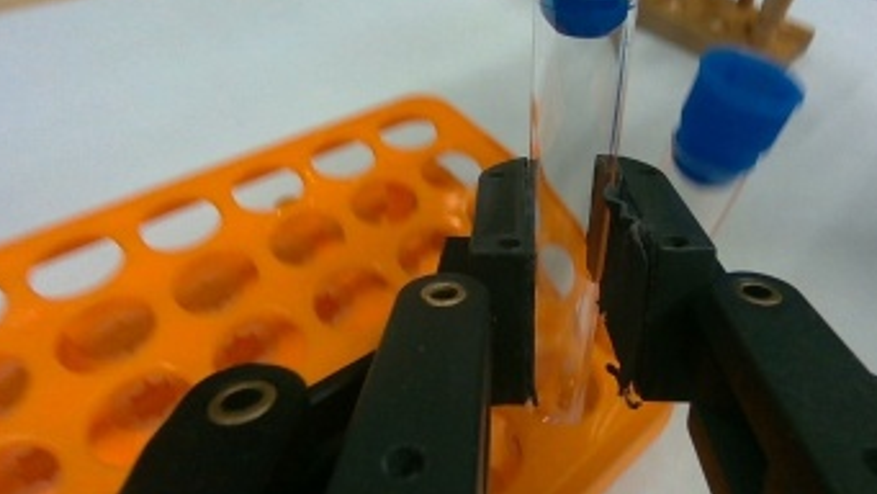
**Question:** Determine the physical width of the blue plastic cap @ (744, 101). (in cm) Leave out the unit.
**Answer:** 1.4

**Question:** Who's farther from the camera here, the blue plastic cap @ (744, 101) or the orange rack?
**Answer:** orange rack

